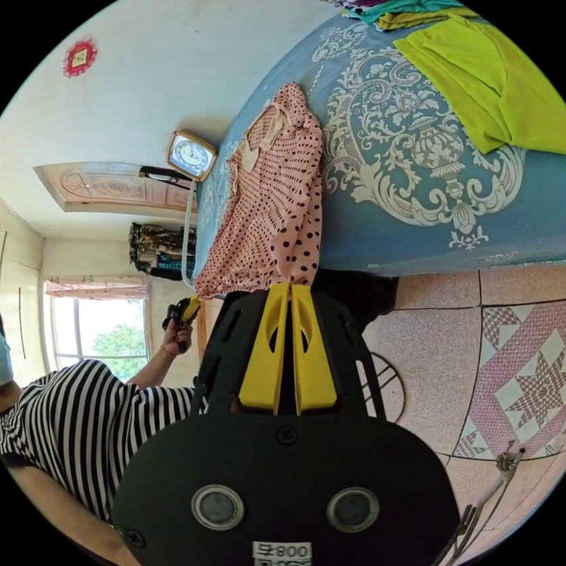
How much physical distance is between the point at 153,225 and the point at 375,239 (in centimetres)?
349.2

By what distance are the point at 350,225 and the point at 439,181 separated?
0.176 metres

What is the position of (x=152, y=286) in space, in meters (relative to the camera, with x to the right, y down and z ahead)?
(-2.749, 0.035, 3.395)

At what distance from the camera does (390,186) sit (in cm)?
25.5

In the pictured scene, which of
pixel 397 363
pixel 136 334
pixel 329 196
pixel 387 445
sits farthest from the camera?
pixel 136 334

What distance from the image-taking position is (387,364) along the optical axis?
33.57 inches

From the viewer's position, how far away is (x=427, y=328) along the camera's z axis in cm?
69.8

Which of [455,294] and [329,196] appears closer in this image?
[329,196]

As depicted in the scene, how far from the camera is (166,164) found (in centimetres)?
145.9

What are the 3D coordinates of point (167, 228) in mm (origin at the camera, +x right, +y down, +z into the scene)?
(-2056, -986, 2918)

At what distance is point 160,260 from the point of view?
289.6 centimetres

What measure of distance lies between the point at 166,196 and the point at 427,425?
343.3 cm

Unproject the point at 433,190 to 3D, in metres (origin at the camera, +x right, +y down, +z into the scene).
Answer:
(0.215, -0.137, 0.198)

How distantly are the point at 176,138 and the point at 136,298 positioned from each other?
3240 mm

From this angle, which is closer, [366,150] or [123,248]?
[366,150]

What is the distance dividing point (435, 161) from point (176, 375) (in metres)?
4.808

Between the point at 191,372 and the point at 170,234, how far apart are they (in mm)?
2999

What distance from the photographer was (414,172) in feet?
0.717

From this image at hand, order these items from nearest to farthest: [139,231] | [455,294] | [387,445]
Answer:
1. [387,445]
2. [455,294]
3. [139,231]

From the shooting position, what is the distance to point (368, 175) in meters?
0.289

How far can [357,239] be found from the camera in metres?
0.336

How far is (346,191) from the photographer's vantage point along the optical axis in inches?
13.10

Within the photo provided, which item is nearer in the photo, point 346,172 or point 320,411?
point 320,411
